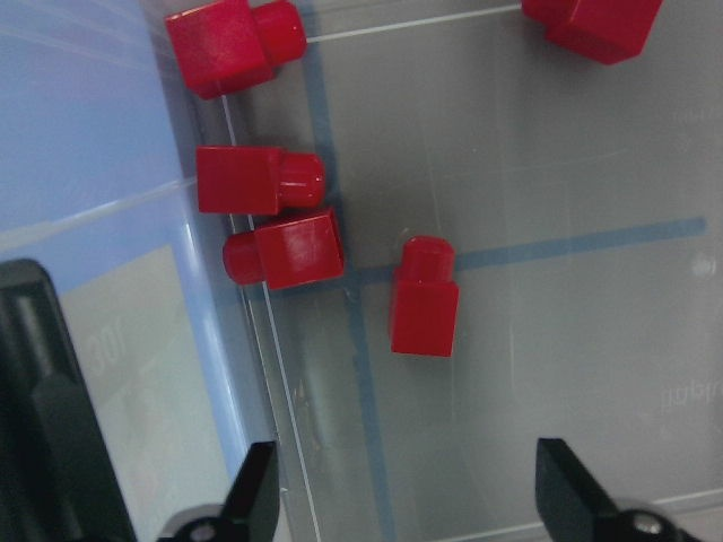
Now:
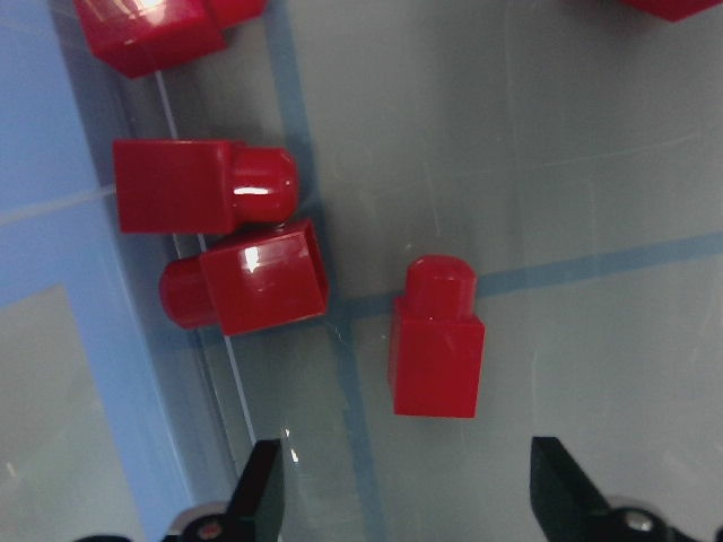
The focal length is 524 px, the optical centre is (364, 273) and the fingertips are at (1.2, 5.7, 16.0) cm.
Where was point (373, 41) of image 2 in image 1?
[384, 75]
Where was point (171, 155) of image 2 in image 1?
[236, 158]
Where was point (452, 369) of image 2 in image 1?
[434, 319]
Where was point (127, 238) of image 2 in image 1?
[202, 217]
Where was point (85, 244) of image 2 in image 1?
[175, 220]
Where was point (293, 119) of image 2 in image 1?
[321, 132]
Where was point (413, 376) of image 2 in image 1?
[405, 324]
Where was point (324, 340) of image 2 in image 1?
[341, 300]
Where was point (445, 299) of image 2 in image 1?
[431, 268]
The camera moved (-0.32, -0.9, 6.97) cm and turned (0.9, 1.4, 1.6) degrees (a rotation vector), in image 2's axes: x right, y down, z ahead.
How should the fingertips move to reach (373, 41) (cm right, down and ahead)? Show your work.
In image 1: (384, 75)
Lens distortion: small
Without the rotation = (384, 75) rotated by (-0.9, -1.4, -1.6) degrees = (366, 84)
Shift in y = 84 - 41 = 43 px
Pixels from centre = 84 - 273 = -189 px
Depth = (focal length × move down - pixels from centre × move ahead) / shift = (524 × (-0.9) - (-189) × 6.97) / 43 = (-471.6 - (-1317.33)) / 43 = 845.73 / 43 = 19.7 cm
Right of the camera = (x - centre x) × depth / focal length = (373 - 364) × 19.7 / 524 = 0.3 cm
Down from the camera = (y - centre y) × depth / focal length = (41 - 273) × 19.7 / 524 = -8.7 cm
Offset = (right, down, depth) - fingertips = (0.3, -8.7, 19.7) - (1.2, 5.7, 16.0) = (-0.9, -14.4, 3.7) cm
Is that point where the fingertips would close? no
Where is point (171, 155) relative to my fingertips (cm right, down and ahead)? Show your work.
In image 1: (236, 158)
Lens distortion: small
Without the rotation = (236, 158) rotated by (-0.9, -1.4, -1.6) degrees = (220, 170)
Shift in x = 220 - 171 = 49 px
Pixels from centre = 220 - 364 = -144 px
Depth = (focal length × move right - pixels from centre × move ahead) / shift = (524 × (-0.32) - (-144) × 6.97) / 49 = (-167.68 - (-1003.68)) / 49 = 836 / 49 = 17.1 cm
Right of the camera = (x - centre x) × depth / focal length = (171 - 364) × 17.1 / 524 = -6.3 cm
Down from the camera = (y - centre y) × depth / focal length = (155 - 273) × 17.1 / 524 = -3.9 cm
Offset = (right, down, depth) - fingertips = (-6.3, -3.9, 17.1) - (1.2, 5.7, 16.0) = (-7.5, -9.6, 1.1) cm
Is that point where the fingertips would close? no
